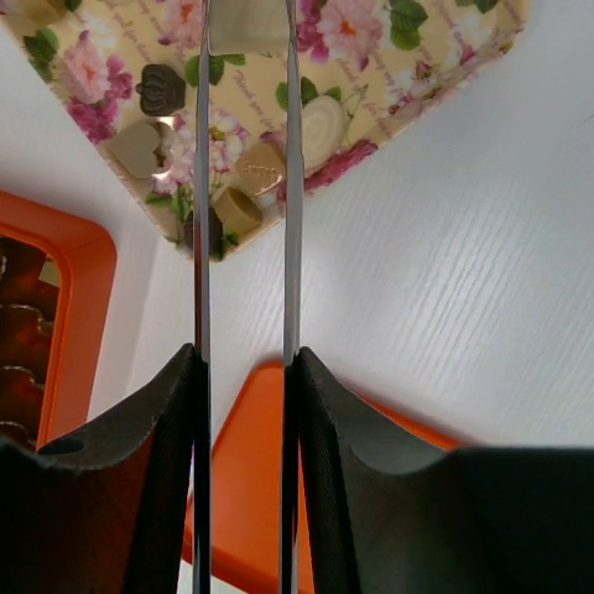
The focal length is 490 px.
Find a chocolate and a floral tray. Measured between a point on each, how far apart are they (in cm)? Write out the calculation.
Chocolate: at (162, 89), depth: about 24.9 cm
Floral tray: at (387, 58), depth: about 24.0 cm
Difference in the image plane: about 11.5 cm
Depth difference = 24.9 - 24.0 = 0.9 cm
Straight-line distance = sqrt(difference in the image plane^2 + depth difference^2) = sqrt(11.5^2 + 0.9^2) = 11.5 cm
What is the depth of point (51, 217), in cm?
28.5
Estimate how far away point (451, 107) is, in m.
0.242
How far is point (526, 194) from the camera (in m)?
0.249
